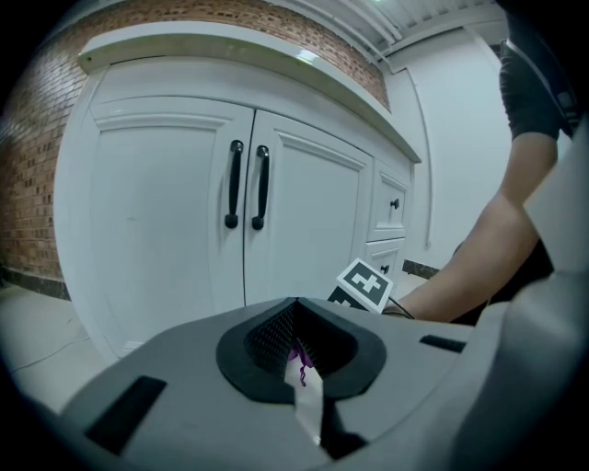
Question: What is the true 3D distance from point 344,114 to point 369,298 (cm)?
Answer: Approximately 35.0 cm

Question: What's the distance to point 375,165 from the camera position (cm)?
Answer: Approximately 30.6 cm

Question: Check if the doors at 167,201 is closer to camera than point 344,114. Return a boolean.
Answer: True

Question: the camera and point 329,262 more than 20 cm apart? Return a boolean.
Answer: True

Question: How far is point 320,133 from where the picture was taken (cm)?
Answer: Approximately 22.2 cm

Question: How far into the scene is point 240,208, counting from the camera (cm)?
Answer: Approximately 18.5 cm

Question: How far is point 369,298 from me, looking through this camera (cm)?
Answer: Approximately 13.7 cm

